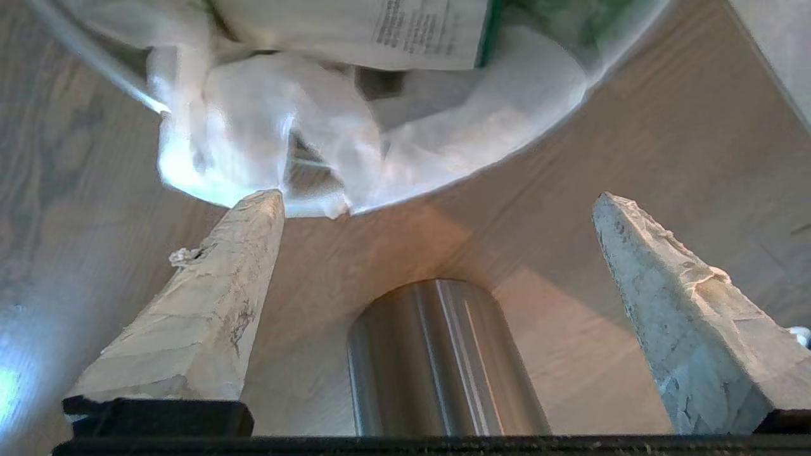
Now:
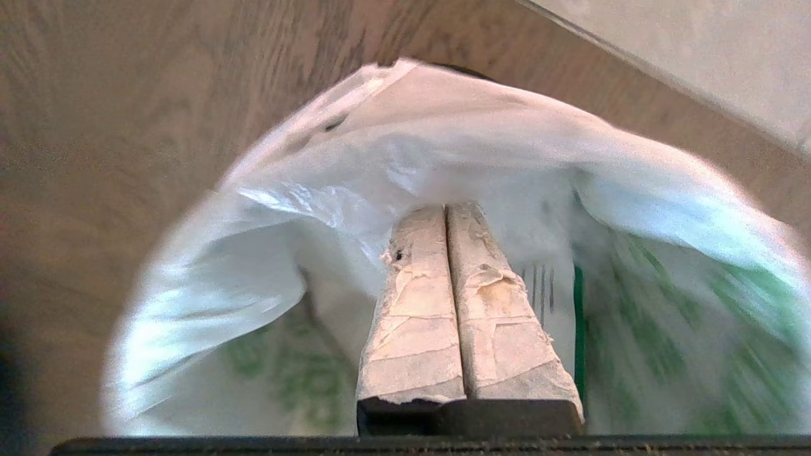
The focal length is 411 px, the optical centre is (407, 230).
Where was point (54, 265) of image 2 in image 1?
out of view
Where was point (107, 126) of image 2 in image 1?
out of view
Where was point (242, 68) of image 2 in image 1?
out of view
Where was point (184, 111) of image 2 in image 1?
out of view
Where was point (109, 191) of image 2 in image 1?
out of view
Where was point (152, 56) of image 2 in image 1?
out of view
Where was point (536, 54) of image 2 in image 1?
out of view
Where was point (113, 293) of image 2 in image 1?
out of view
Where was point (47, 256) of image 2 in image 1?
out of view
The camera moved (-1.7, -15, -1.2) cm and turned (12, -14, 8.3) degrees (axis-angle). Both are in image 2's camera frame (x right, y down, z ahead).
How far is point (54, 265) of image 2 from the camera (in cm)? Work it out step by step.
Same point in image 1: out of view, so can't triangulate
Depth ~ 45.1 cm
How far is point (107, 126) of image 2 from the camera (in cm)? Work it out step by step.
Same point in image 1: out of view, so can't triangulate
Depth ~ 39.4 cm
